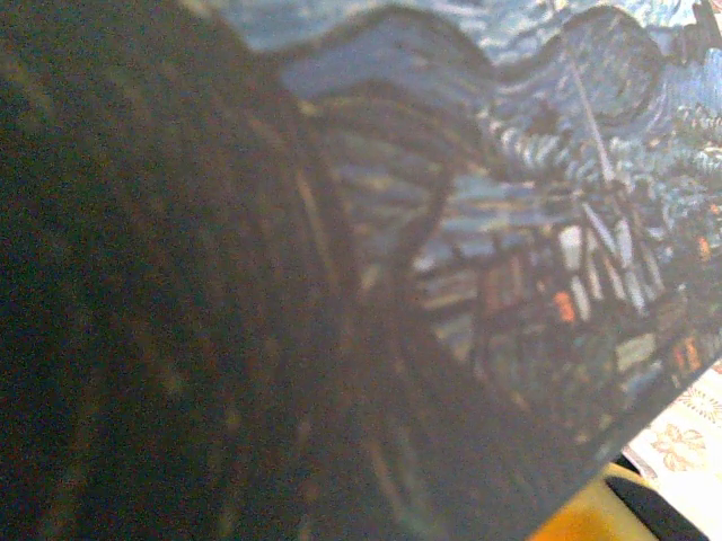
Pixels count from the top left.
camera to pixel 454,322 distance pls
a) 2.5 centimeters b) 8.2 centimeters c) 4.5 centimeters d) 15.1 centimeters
c
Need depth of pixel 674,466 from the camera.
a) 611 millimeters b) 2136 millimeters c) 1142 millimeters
a
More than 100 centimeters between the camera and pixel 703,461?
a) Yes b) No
b
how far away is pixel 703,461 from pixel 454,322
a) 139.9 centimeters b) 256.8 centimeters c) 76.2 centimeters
c
